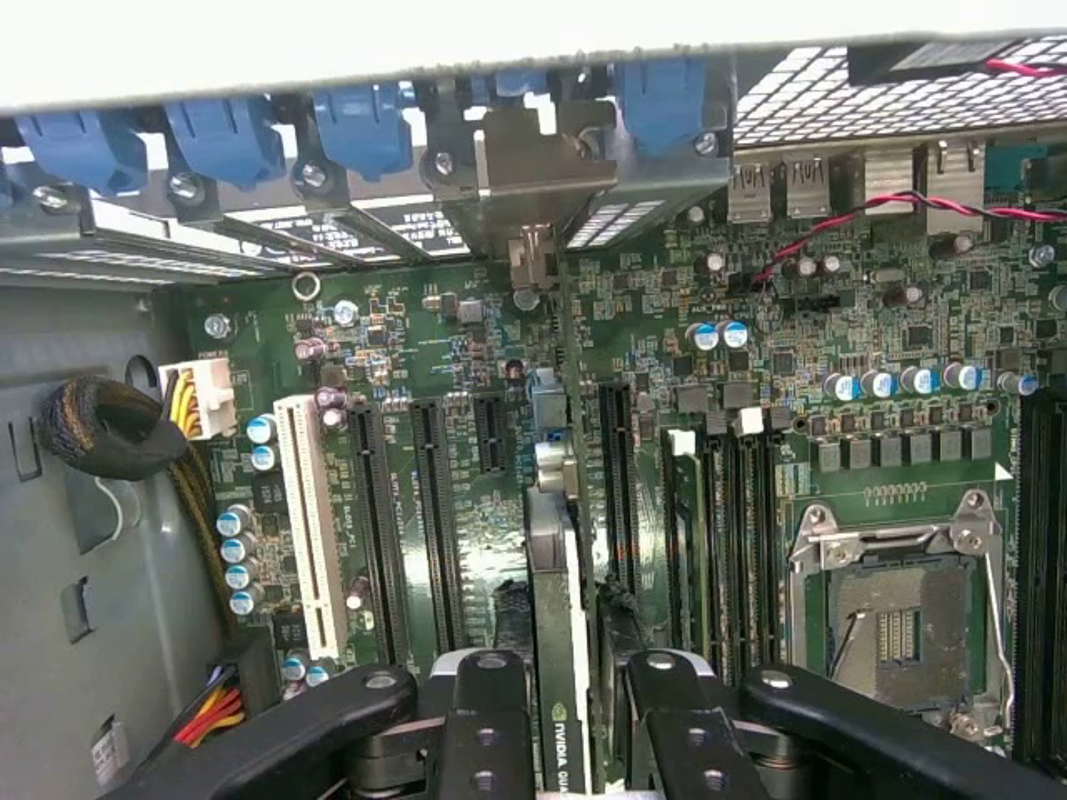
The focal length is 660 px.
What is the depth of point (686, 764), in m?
0.076
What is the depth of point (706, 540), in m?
0.219
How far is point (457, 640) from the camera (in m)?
0.226
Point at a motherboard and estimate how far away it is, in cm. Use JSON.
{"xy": [779, 457], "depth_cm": 22.2}
